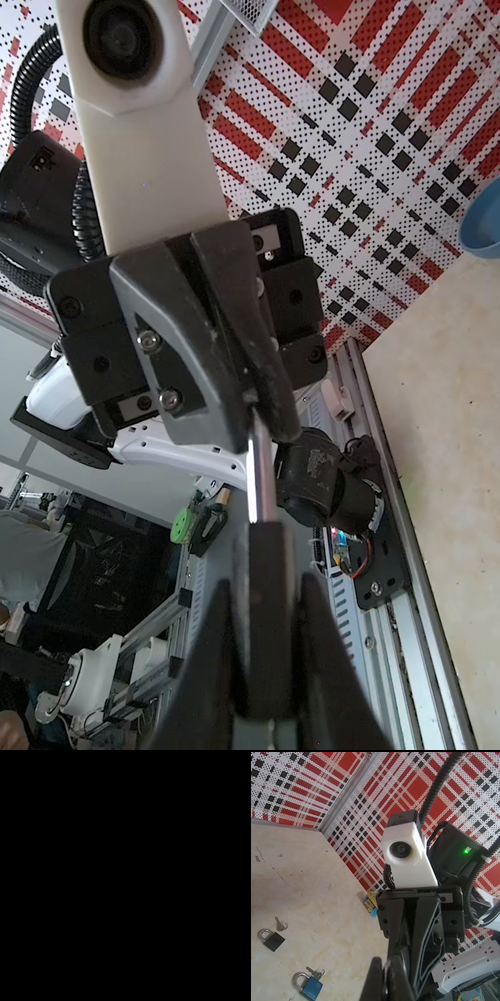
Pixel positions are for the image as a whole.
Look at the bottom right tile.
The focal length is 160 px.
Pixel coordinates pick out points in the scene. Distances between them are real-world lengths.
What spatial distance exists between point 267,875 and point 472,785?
77.4 cm

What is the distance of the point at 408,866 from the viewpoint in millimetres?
168

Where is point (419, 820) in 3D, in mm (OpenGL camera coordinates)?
(49, 57, -171)

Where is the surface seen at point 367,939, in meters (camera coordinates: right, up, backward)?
(-0.025, -0.217, -0.594)

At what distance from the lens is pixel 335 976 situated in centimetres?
43.1

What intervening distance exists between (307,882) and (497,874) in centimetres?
72.8

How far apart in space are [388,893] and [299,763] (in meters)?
0.62

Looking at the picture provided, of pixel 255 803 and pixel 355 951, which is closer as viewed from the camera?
pixel 355 951

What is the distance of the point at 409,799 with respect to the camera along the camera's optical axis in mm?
708

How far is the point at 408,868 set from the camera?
17.0 centimetres

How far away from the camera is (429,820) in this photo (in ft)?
2.25

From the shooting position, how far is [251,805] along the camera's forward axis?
0.60 metres

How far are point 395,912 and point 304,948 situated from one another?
0.35 metres

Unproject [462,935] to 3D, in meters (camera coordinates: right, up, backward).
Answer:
(0.098, -0.062, -0.174)

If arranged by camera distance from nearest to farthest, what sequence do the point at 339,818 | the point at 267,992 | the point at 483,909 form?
the point at 483,909
the point at 267,992
the point at 339,818

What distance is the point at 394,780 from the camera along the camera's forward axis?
0.72 metres

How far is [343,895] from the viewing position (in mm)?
657

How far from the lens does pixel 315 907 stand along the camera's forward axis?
0.53 m

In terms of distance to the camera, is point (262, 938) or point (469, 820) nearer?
point (262, 938)

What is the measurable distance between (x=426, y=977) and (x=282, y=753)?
2.237ft

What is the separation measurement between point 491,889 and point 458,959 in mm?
361

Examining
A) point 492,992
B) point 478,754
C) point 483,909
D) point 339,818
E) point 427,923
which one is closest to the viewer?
point 427,923

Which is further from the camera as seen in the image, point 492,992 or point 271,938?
point 492,992
